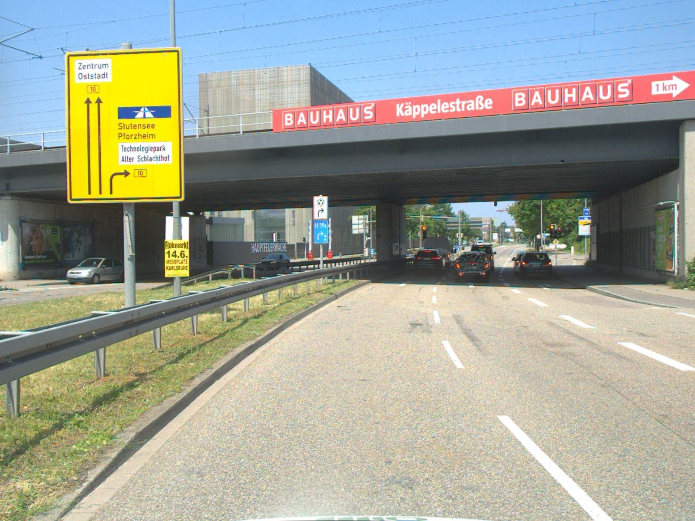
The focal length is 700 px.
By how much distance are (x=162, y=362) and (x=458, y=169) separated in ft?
79.7

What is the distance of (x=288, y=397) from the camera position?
25.5 ft

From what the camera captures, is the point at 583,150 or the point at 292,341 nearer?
the point at 292,341

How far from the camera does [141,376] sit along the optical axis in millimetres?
7925

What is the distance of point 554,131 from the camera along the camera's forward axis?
3034 cm

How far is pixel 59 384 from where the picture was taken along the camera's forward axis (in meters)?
7.33

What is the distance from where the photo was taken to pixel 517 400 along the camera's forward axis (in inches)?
308

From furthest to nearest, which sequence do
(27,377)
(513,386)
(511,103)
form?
(511,103) > (513,386) > (27,377)

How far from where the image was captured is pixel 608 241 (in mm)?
46516

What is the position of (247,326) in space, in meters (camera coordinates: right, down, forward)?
(-1.88, 1.18, 13.11)

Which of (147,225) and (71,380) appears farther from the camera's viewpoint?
(147,225)

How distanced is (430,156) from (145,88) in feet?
64.3

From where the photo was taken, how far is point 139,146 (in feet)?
47.6

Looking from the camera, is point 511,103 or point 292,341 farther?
point 511,103

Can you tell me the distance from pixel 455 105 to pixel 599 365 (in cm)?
2064

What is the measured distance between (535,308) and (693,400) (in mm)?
12604

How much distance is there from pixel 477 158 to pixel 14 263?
27.3m

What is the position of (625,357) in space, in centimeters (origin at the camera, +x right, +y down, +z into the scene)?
(453, 150, 1154)

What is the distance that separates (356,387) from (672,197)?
976 inches

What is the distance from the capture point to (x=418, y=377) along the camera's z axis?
9.34 meters

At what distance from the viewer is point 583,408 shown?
298 inches

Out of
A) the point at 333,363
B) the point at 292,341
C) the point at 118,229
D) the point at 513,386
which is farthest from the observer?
the point at 118,229

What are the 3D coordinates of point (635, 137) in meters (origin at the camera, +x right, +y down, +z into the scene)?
(11.90, -4.86, 29.22)
